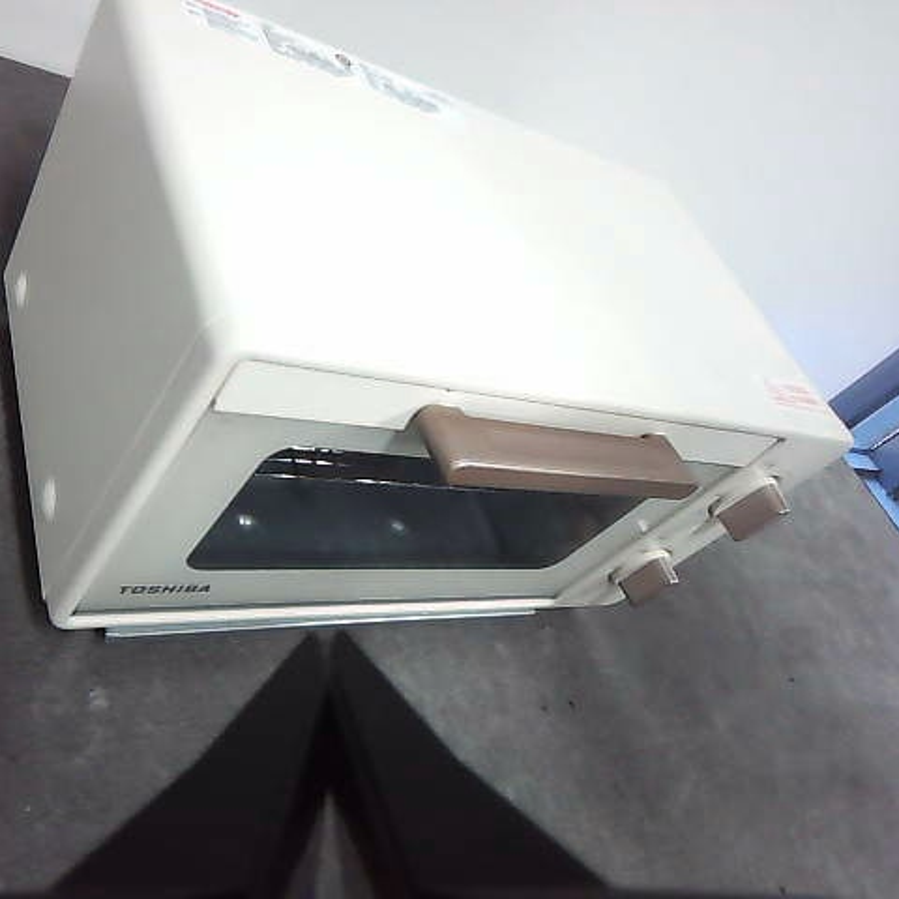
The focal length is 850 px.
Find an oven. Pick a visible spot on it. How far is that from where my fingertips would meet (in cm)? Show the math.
Where the fingertips would meet: at (336, 655), depth ≈ 12.3 cm
Oven: at (427, 246), depth ≈ 32.4 cm
Forward = object depth - fingertip depth = 32.4 - 12.3 = 20.1 cm
Right of the fingertips ≈ 3.7 cm
Down from the fingertips ≈ -10.8 cm
Distance = √(forward² + right² + down²) = √(20.1² + 3.7² + (-10.8)²) = 23.1 cm
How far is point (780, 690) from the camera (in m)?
0.632
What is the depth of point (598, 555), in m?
0.470
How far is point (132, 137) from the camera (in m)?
0.302
